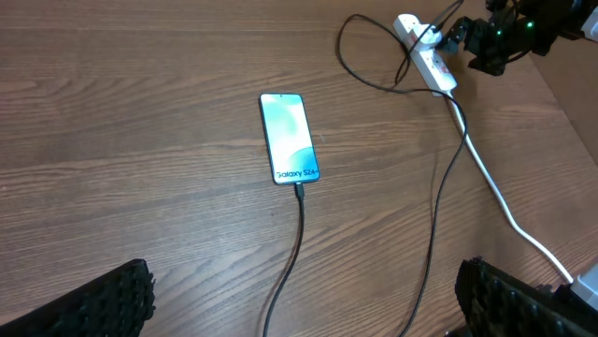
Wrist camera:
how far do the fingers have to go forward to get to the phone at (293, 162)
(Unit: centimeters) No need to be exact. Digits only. 36
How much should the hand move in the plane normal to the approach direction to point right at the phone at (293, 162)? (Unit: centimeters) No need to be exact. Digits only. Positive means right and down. (-1, 13)
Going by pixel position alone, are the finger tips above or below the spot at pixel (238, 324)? above
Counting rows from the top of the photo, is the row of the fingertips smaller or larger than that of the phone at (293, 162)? larger
